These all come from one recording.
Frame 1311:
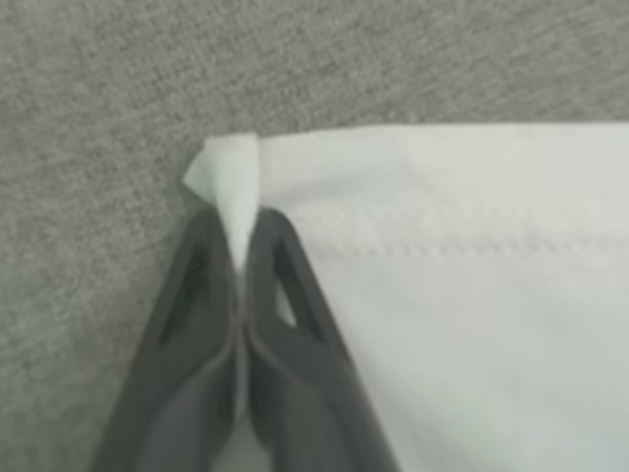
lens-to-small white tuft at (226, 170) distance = 9.4 centimetres
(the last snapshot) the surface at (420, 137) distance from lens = 9.9 centimetres
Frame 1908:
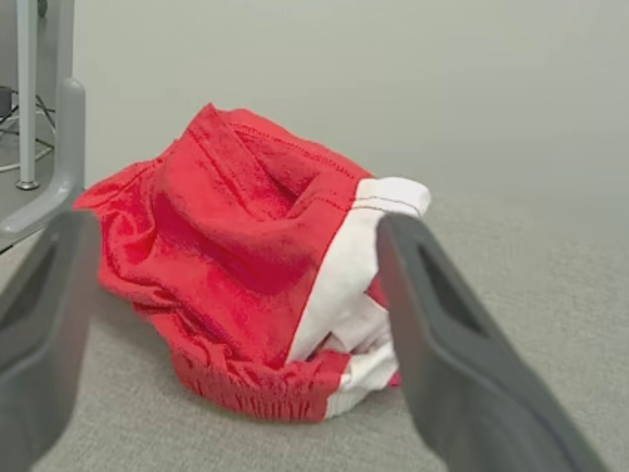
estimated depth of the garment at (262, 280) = 30.2 centimetres
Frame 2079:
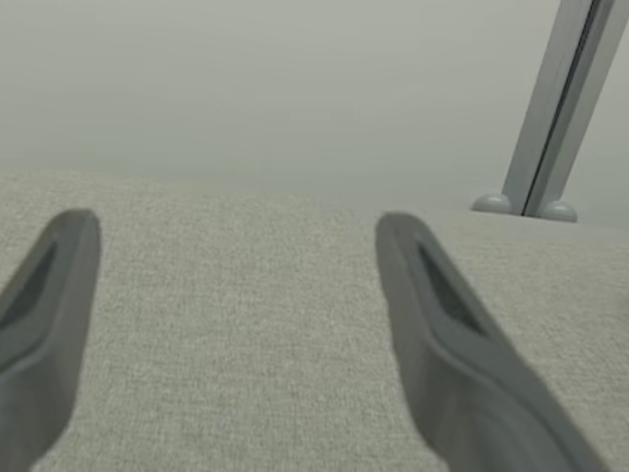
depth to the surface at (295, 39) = 68.8 centimetres
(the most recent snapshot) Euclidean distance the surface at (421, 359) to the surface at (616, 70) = 71.3 centimetres
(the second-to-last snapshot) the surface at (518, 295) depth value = 41.0 centimetres
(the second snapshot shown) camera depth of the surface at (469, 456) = 7.5 centimetres
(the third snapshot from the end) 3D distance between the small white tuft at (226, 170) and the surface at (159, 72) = 1.6 centimetres
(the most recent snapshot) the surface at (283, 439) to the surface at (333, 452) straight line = 1.9 centimetres
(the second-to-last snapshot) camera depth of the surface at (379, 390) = 32.3 centimetres
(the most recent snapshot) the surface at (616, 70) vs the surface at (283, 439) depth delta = 44.5 centimetres
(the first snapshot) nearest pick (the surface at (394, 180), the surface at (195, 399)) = the surface at (195, 399)
